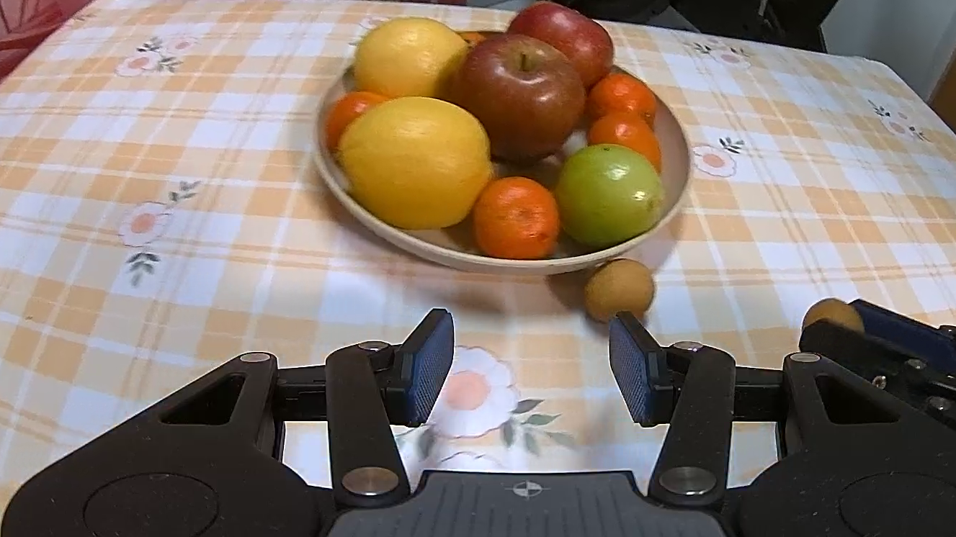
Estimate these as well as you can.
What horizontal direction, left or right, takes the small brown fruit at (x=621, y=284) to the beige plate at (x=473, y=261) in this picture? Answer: Left.
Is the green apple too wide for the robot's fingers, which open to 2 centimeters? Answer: Yes.
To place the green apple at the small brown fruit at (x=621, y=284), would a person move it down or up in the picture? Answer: Down.
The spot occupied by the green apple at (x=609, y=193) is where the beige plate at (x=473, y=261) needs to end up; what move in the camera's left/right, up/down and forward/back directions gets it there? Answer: Right 5.4 centimeters / up 2.6 centimeters / forward 1.9 centimeters.
